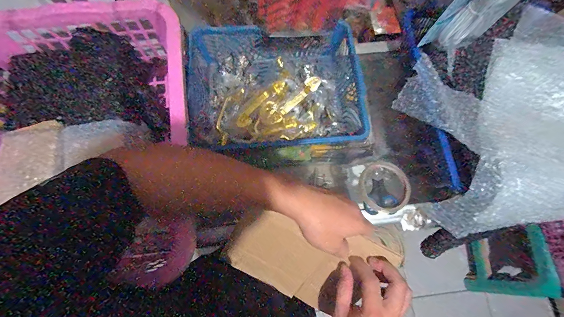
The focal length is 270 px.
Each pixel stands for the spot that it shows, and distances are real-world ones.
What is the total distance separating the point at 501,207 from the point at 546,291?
1.03 m

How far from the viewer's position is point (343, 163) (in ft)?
2.19

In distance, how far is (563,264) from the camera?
3.162 ft

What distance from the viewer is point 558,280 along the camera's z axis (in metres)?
0.96

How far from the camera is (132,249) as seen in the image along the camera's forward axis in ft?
1.00

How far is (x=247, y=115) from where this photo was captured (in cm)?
45.7

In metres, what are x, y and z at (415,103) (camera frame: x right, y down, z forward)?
(0.219, -0.091, 0.435)

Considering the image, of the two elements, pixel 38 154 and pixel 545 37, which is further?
pixel 545 37

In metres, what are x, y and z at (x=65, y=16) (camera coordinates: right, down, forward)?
(-0.325, -0.214, 0.410)

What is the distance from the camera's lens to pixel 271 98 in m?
0.47

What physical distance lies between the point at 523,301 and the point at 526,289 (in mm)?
289

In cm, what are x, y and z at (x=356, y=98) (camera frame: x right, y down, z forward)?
(13.9, -11.2, 49.6)

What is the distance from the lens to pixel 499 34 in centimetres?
47.1

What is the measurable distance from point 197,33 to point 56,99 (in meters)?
0.26

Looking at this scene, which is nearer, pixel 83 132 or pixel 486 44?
pixel 83 132

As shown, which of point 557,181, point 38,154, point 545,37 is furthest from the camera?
point 545,37

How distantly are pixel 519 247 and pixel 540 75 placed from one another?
3.485 ft

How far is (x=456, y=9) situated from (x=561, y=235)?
114.3cm

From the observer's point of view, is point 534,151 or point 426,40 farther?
point 426,40

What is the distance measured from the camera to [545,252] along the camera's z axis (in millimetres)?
1037

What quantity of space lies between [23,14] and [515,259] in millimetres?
1714

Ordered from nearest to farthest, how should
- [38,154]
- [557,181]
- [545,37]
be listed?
1. [557,181]
2. [38,154]
3. [545,37]

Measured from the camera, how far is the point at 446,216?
1.349 feet
